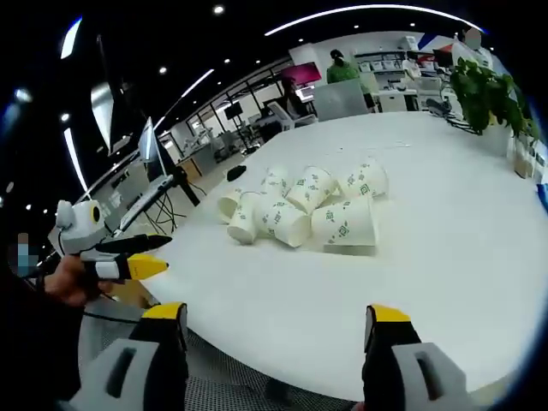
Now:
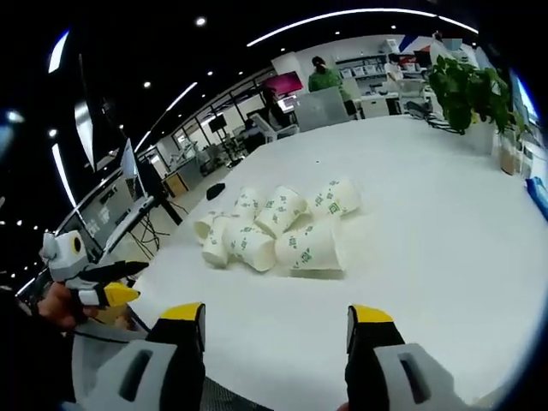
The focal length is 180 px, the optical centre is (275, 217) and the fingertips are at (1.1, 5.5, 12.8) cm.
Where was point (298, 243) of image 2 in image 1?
[335, 217]
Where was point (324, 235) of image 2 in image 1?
[362, 211]
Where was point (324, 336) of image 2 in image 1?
[360, 314]
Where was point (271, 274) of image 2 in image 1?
[303, 249]
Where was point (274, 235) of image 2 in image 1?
[306, 211]
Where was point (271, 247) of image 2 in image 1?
[306, 221]
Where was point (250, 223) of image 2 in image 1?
[281, 199]
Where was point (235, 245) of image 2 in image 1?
[268, 219]
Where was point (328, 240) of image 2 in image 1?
[366, 215]
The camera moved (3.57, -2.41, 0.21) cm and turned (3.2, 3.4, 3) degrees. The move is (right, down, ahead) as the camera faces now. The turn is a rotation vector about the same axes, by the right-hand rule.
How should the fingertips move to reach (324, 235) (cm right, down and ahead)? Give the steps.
In image 1: (362, 211)
Lens distortion: too large to triangulate
Depth ≈ 20.6 cm
Right of the camera ≈ 5.8 cm
Down from the camera ≈ 2.2 cm
Offset = (right, down, depth) - fingertips = (5.8, 2.2, 20.6) - (1.1, 5.5, 12.8) = (4.7, -3.3, 7.8) cm
Between the fingers? no
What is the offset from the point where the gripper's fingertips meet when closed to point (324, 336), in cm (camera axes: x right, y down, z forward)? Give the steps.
In image 1: (360, 314)
Lens distortion: too large to triangulate
Depth ≈ 16.4 cm
Right of the camera ≈ 5.5 cm
Down from the camera ≈ 13.4 cm
Offset = (right, down, depth) - fingertips = (5.5, 13.4, 16.4) - (1.1, 5.5, 12.8) = (4.4, 7.9, 3.6) cm
Between the fingers? no
